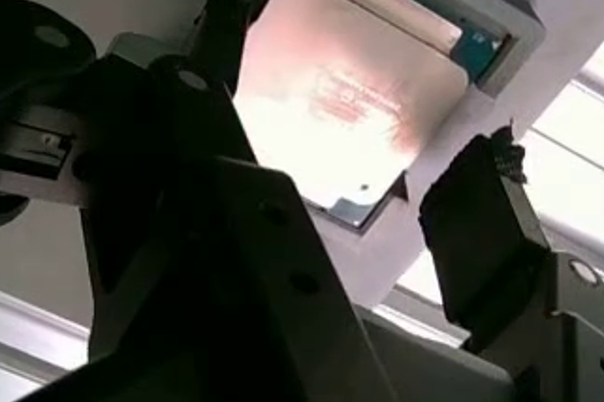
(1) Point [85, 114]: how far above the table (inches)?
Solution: 2.2 in.
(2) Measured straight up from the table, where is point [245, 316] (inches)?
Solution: 3.7 in.
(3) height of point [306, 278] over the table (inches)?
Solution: 3.5 in.
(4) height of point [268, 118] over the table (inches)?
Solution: 0.7 in.
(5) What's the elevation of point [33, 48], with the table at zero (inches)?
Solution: 2.3 in.
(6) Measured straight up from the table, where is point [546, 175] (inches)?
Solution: 0.0 in.
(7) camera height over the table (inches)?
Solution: 5.9 in.
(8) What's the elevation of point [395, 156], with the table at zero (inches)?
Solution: 0.7 in.
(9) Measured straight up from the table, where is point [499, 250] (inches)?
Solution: 2.1 in.
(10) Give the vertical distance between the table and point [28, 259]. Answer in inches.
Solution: 0.0 in.
